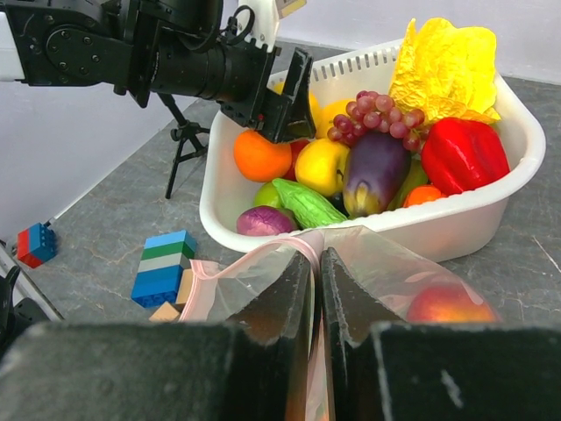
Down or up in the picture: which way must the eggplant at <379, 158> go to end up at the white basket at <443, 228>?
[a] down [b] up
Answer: a
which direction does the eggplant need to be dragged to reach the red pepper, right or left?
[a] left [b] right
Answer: b
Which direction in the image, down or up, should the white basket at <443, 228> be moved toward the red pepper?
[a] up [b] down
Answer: a
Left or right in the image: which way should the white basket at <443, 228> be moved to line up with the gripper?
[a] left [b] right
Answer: a
